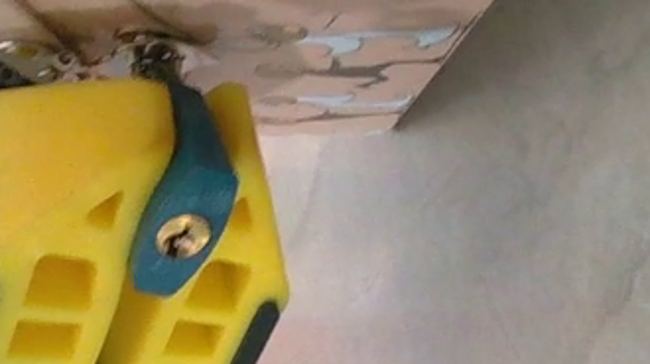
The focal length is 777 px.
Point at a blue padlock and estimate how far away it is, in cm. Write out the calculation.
Position in the image: (180, 209)
Endpoints: (171, 293), (206, 104)
Apparent size = √((206 - 171)² + (293 - 104)²) = 192 px
Real size ≈ 3.0 cm
Distance from the camera = focal length · real size / apparent size = 777 · 3.0 / 192 = 12.1 cm
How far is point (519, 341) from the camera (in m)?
0.18
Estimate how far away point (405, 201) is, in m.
0.24
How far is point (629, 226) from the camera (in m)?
0.14
